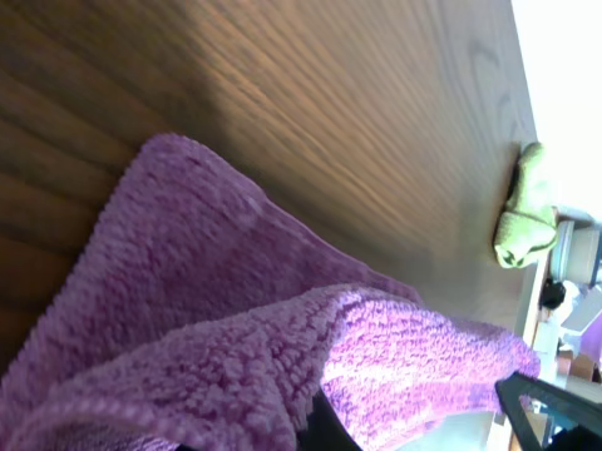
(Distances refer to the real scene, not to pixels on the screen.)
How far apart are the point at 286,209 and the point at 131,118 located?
7.9 cm

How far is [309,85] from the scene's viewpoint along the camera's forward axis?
171 mm

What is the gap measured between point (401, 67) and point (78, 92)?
19.4 centimetres

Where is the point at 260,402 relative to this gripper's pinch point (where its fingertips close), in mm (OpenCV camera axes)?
(2, -4, -27)

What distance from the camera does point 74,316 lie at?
0.097 meters

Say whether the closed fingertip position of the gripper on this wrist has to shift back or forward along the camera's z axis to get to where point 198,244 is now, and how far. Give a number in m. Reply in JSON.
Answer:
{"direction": "forward", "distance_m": 0.029}

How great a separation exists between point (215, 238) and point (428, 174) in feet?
0.725

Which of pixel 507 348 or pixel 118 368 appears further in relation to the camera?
pixel 507 348

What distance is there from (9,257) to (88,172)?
0.027 meters

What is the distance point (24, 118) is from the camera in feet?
0.282

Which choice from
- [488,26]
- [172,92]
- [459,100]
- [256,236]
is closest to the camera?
[172,92]

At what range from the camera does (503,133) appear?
500mm

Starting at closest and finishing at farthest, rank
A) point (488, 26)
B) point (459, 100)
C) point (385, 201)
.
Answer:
1. point (385, 201)
2. point (459, 100)
3. point (488, 26)

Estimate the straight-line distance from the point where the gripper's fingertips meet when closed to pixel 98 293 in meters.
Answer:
0.047

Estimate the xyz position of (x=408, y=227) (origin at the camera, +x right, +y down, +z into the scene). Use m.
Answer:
(0.075, 0.001, 0.294)

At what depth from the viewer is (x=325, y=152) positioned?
19.0 centimetres

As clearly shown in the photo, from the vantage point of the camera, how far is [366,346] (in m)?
0.159

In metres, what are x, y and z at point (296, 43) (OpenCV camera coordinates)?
(-0.002, -0.071, 0.159)

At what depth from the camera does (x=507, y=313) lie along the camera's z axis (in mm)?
784

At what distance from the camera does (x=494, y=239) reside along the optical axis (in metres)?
0.541

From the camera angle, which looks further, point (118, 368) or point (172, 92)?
point (172, 92)

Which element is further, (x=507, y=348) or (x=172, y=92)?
(x=507, y=348)

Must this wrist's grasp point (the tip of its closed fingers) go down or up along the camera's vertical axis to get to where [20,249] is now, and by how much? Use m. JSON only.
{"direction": "up", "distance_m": 0.028}

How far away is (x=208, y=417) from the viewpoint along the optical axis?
0.063m

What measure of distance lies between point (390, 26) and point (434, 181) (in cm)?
13.5

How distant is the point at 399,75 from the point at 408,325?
0.143 metres

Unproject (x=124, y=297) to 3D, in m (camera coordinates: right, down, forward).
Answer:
(-0.048, 0.019, 0.106)
